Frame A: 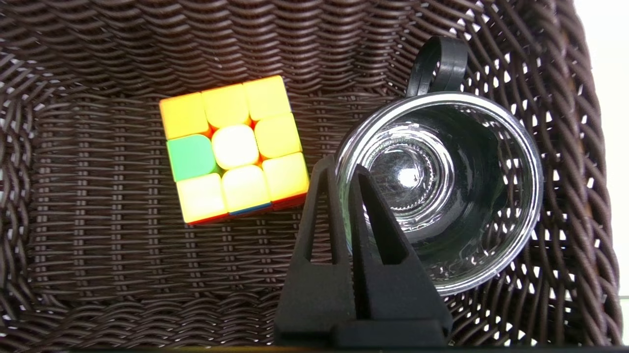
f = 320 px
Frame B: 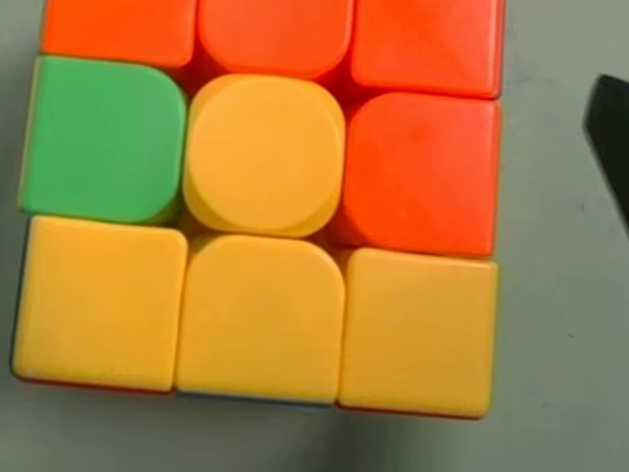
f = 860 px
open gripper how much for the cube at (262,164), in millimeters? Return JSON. {"answer_mm": 18}
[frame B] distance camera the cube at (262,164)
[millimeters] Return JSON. {"answer_mm": 98}
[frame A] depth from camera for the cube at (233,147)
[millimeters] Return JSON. {"answer_mm": 137}
